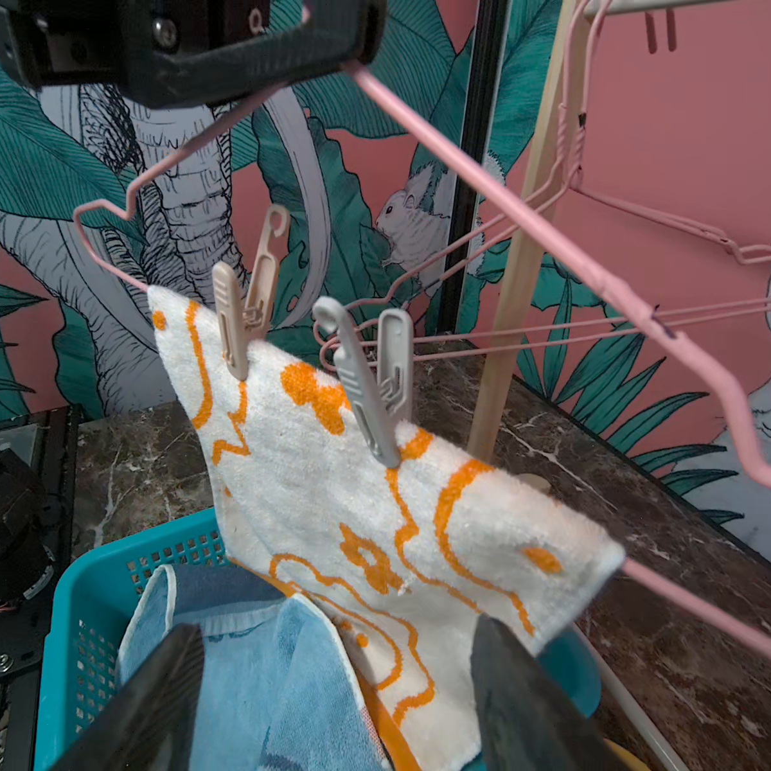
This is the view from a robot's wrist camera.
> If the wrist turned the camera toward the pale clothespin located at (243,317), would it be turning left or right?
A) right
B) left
B)
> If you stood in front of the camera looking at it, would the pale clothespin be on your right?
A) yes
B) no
A)
